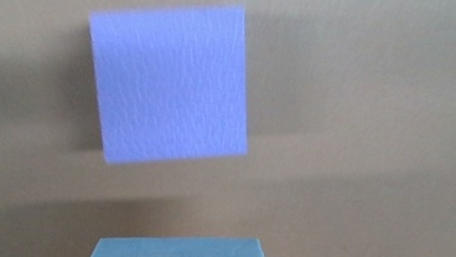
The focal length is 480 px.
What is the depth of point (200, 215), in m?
0.271
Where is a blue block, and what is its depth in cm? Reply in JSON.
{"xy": [171, 87], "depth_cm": 18.3}
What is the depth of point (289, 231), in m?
0.279
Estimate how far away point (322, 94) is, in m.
0.254
